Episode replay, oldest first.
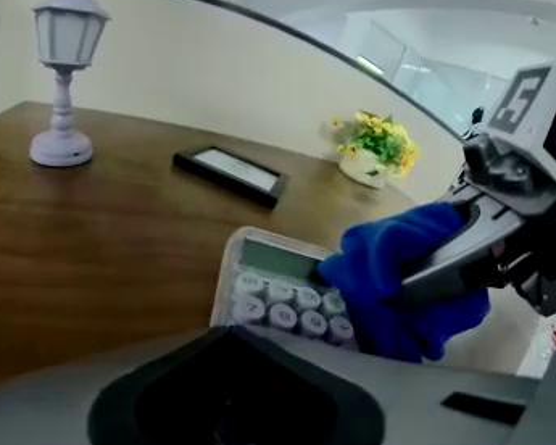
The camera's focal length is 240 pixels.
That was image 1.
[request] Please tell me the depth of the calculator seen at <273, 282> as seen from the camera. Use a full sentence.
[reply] The distance between the lens and the calculator seen at <273, 282> is 15.3 cm.
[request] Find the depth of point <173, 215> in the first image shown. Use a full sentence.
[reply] From where the picture was taken, point <173, 215> in the first image shown is about 21.6 cm away.
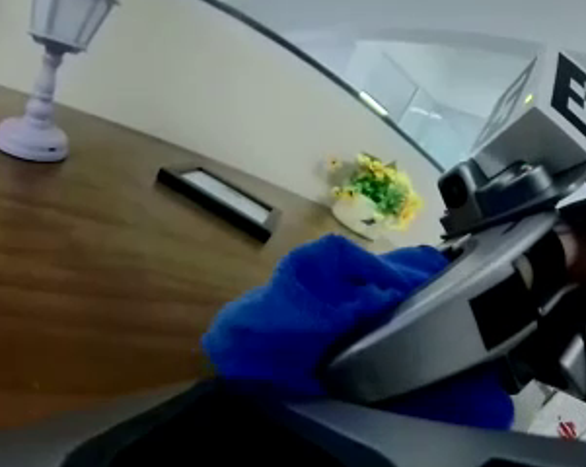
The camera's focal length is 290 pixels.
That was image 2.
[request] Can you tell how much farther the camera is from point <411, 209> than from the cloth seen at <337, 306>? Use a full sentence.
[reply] Along the optical axis, point <411, 209> is offset behind the cloth seen at <337, 306> by 56.2 cm.
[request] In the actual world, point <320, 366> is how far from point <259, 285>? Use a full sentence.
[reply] The real-world distance between point <320, 366> and point <259, 285> is approximately 15.2 cm.
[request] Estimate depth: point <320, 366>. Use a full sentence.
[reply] Along the camera's viewing axis, point <320, 366> is 10.3 cm out.
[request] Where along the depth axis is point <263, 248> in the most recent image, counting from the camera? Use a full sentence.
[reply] The scene depth at point <263, 248> in the most recent image is 32.2 cm.
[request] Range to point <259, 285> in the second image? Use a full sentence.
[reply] The camera's distance to point <259, 285> in the second image comes out to 25.0 cm.
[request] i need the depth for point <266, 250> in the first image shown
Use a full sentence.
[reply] As far as I can tell, point <266, 250> in the first image shown is 18.3 cm from the camera.
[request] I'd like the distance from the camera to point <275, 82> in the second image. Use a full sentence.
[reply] The scene depth at point <275, 82> in the second image is 55.3 cm.
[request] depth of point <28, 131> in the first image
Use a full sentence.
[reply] The distance between the lens and point <28, 131> in the first image is 21.6 cm.
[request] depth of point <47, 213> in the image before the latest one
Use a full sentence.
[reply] Looking through the camera, point <47, 213> in the image before the latest one is about 14.3 cm away.
